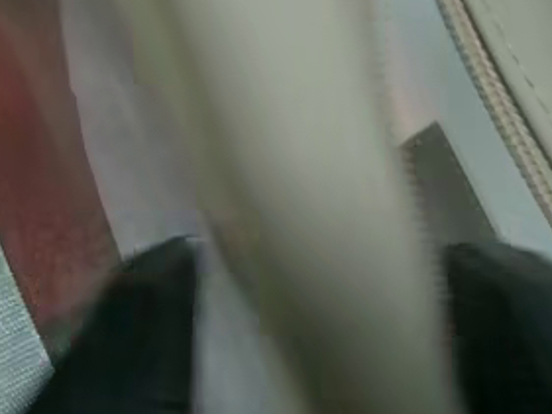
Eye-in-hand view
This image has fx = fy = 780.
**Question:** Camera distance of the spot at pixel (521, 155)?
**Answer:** About 9.8 cm

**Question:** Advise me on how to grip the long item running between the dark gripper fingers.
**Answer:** Close both fingers gently around its sides.

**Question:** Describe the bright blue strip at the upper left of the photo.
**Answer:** The strip there is dark red, not blue.

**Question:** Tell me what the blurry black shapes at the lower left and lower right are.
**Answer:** They appear to be the two fingers of the gripper.

